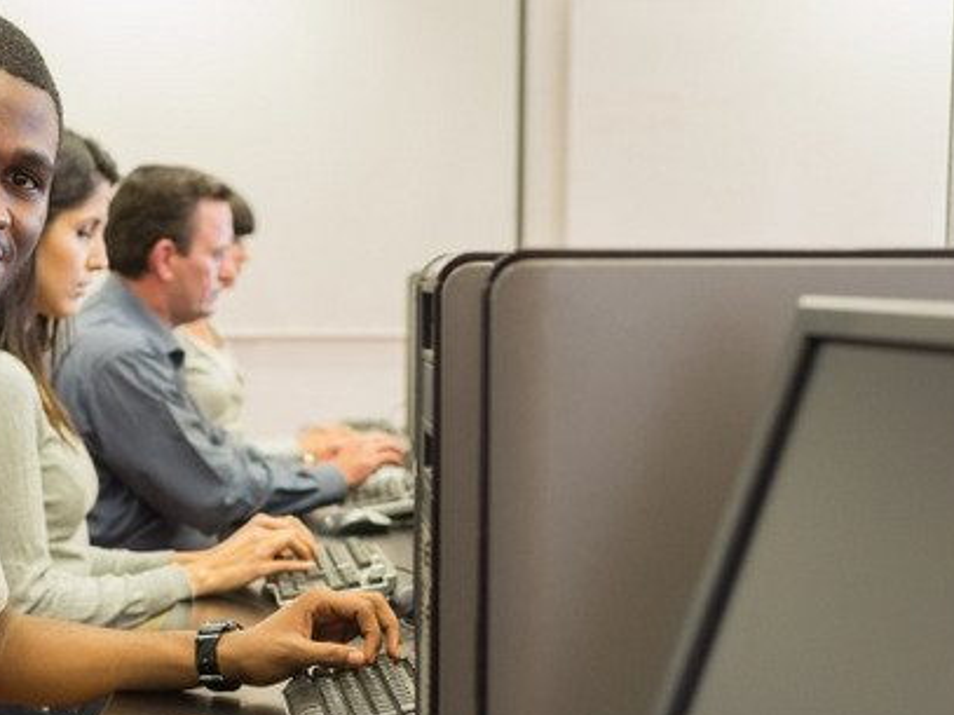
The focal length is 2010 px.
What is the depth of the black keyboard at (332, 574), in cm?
238.7
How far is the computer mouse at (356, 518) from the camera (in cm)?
319.5
